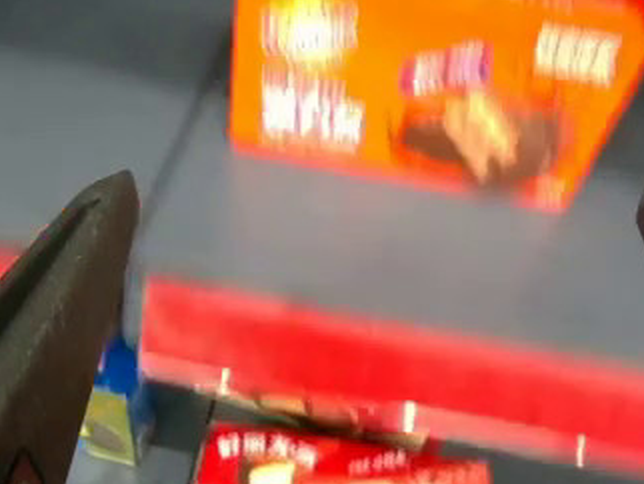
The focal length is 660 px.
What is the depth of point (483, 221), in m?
0.331
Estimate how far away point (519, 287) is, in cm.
30.5
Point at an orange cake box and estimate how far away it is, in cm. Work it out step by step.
Position in the image: (441, 67)
Edges: (234, 26), (629, 99)
Size in pixels = √((629 - 234)² + (99 - 26)²) = 402 px
Real size ≈ 18.1 cm
Depth = focal length · real size / size in pixels = 660 · 18.1 / 402 = 29.7 cm
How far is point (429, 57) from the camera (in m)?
0.291
